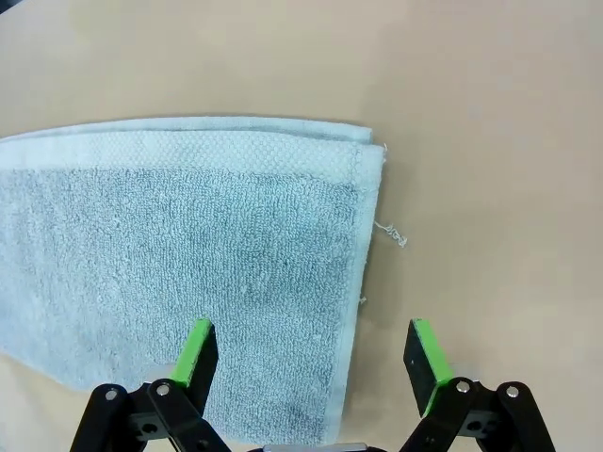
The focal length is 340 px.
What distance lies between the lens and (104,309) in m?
0.182

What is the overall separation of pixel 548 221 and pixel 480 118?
62mm

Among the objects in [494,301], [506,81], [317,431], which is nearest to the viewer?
[506,81]

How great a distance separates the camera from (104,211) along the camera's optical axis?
0.543 ft

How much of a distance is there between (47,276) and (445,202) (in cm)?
24.5

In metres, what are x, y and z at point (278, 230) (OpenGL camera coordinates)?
(-0.011, 0.002, -0.154)

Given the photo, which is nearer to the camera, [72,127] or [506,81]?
[506,81]

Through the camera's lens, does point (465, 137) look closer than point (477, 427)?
No

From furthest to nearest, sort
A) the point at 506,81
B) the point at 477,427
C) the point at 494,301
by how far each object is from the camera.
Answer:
the point at 494,301
the point at 506,81
the point at 477,427

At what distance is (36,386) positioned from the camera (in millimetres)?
226

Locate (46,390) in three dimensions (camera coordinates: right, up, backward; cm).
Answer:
(-23.4, -14.2, -22.3)

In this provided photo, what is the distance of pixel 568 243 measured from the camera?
0.449ft

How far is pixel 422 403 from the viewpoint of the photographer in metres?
0.102

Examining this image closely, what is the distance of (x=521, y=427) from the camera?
0.067 metres

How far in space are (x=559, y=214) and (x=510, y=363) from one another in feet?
0.281

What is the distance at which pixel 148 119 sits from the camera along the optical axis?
0.151 meters

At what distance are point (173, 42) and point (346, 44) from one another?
0.274ft

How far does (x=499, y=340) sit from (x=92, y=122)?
249 millimetres

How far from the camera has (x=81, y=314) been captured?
0.188 meters

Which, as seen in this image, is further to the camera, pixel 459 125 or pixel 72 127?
pixel 72 127

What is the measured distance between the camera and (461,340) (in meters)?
0.157

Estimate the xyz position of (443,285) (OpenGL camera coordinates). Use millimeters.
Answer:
(66, -24, -152)

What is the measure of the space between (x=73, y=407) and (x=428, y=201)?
312 millimetres
